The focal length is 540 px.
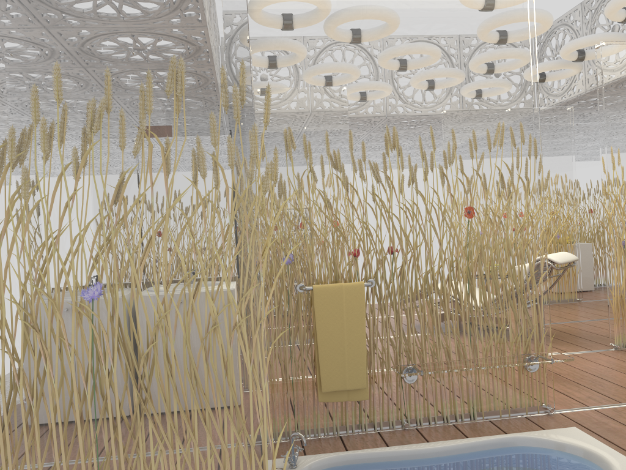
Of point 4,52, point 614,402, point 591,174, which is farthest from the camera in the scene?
point 591,174

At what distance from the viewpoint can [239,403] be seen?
1710 mm

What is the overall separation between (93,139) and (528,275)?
8.19ft

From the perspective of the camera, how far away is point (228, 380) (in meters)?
1.70

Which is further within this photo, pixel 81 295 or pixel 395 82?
pixel 395 82

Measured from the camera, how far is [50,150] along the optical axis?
1637 mm

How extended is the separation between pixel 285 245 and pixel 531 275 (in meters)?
1.45

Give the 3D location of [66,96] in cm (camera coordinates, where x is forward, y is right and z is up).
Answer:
(164, -75, 42)

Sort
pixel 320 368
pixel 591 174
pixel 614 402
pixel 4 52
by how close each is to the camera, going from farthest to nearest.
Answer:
pixel 591 174, pixel 614 402, pixel 320 368, pixel 4 52

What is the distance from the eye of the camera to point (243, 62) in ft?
5.61

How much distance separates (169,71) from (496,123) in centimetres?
209

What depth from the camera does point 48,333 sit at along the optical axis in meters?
1.64

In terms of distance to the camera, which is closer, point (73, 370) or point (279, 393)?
point (73, 370)

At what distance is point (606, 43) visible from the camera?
15.0ft

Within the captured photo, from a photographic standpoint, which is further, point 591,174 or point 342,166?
point 591,174

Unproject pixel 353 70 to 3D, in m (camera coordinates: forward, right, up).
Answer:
(3.02, 0.22, 0.92)

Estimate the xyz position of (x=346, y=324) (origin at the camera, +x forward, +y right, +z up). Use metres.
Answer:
(2.94, 0.18, -0.49)

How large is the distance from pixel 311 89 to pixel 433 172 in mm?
832

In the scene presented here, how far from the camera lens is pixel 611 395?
11.3 ft

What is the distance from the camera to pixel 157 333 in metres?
1.68

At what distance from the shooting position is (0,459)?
5.32 ft

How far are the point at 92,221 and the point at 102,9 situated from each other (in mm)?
648

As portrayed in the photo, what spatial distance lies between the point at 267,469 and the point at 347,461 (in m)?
1.17
